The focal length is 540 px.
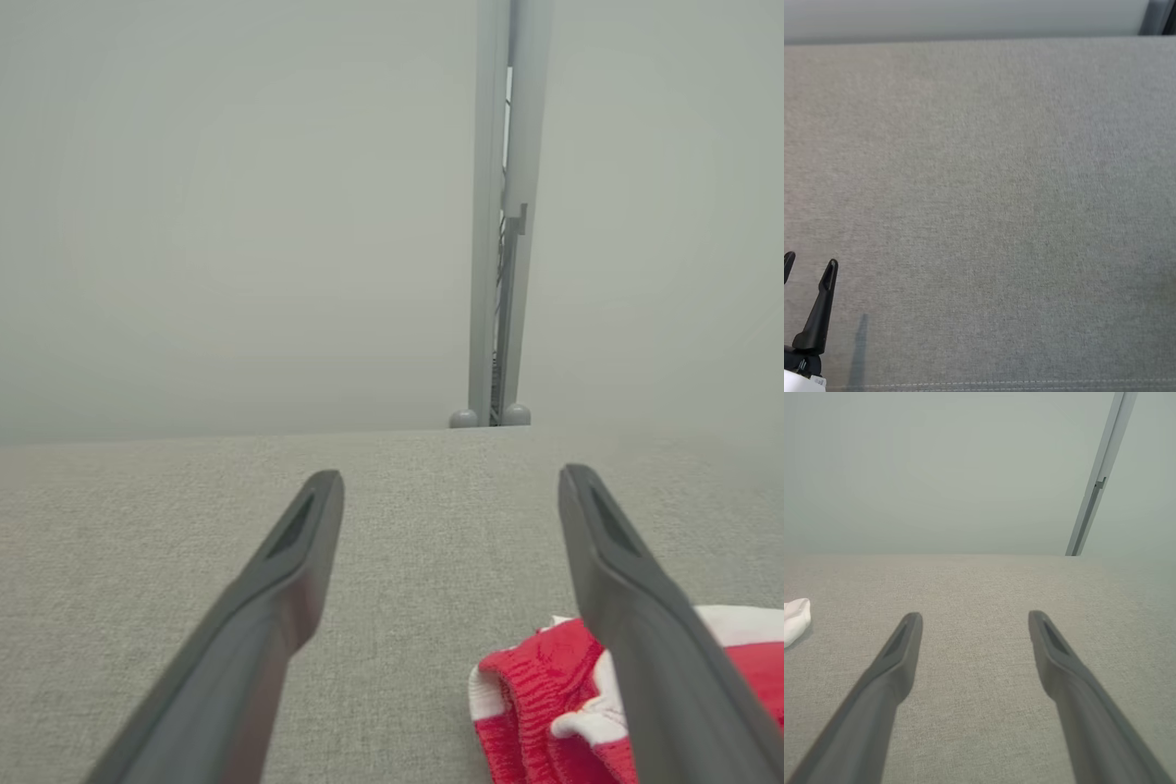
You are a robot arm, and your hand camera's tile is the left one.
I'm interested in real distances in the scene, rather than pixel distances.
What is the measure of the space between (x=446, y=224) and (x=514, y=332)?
0.160 metres

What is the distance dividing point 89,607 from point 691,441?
1.268 feet

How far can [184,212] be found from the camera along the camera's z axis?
0.638 metres

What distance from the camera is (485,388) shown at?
28.44 inches

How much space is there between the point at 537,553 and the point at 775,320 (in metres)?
0.604

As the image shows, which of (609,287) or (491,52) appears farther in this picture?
(609,287)

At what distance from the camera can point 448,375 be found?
2.373ft

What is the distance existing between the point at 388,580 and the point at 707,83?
0.620 meters

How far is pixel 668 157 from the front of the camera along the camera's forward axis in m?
0.593

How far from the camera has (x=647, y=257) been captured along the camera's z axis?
641 mm

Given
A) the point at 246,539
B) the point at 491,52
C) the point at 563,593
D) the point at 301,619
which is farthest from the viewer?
the point at 491,52

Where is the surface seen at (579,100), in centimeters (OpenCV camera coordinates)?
(20.1, -31.2, 57.8)

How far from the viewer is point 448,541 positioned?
0.277 meters

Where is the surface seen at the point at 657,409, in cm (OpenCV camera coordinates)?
(37.4, 2.5, 72.7)

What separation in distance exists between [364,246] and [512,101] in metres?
0.223

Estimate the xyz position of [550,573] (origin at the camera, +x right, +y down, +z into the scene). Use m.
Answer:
(0.078, 0.090, 0.254)

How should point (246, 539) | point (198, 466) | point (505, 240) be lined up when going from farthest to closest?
point (505, 240), point (198, 466), point (246, 539)

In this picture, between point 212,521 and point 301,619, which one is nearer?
point 301,619

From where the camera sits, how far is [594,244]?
25.27 inches

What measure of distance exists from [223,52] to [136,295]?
0.284 metres

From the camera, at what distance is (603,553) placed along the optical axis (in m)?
0.079

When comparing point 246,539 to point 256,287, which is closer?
point 246,539

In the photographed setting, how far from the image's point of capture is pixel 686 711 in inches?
2.22
